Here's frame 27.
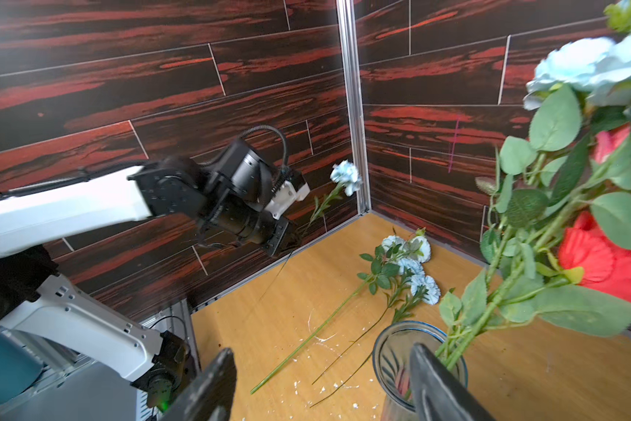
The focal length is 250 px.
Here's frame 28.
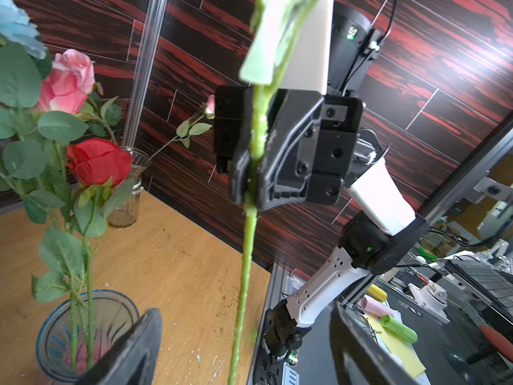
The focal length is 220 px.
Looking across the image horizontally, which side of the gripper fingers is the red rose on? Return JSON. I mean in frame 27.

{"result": "right"}

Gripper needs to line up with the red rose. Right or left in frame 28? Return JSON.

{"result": "left"}

